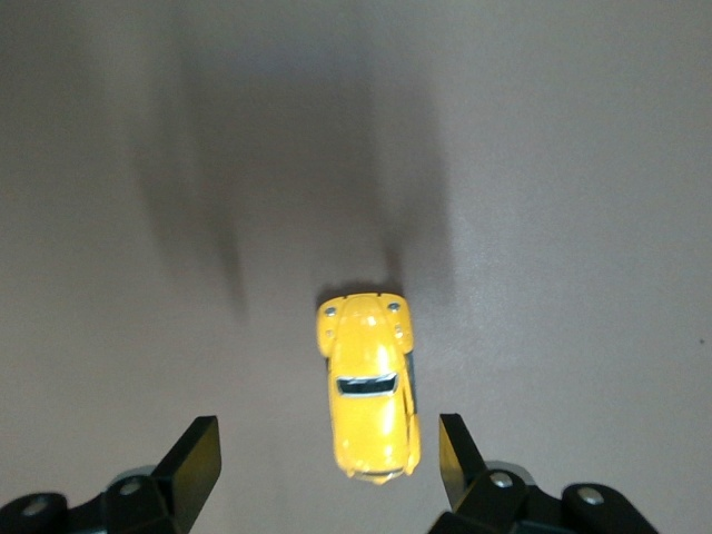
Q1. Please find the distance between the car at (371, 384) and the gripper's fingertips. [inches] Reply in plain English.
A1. The car at (371, 384) sits 1.1 in from the gripper's fingertips.

